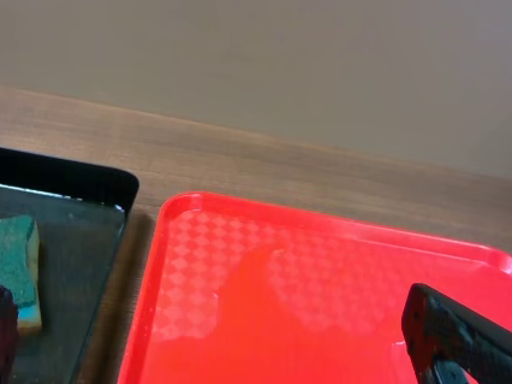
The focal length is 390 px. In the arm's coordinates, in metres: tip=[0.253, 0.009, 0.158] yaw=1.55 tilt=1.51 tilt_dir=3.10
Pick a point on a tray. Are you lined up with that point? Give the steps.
Tray: at (329, 288)
Spot straight below the gripper: below the picture
Gap right in the picture: about 0.145 m
Gap up in the picture: about 0.185 m
Picture right, in the arm's axes = (cos(yaw), sin(yaw)) = (cos(1.55), sin(1.55)) = (0.021, 1.000)
Picture up, in the arm's axes = (-sin(yaw), cos(yaw)) = (-1.000, 0.021)
Move = gap right * picture right + gap up * picture up = 0.145 * (0.021, 1.000) + 0.185 * (-1.000, 0.021) = (-0.182, 0.149) m
Goal = tip + move = (0.253, 0.009) + (-0.182, 0.149) = (0.071, 0.158) m
Distance to move = sqrt((-0.182)^2 + 0.149^2) = 0.235 m
Lined up (within 0.02 m)? 0.235 >= 0.02, so no
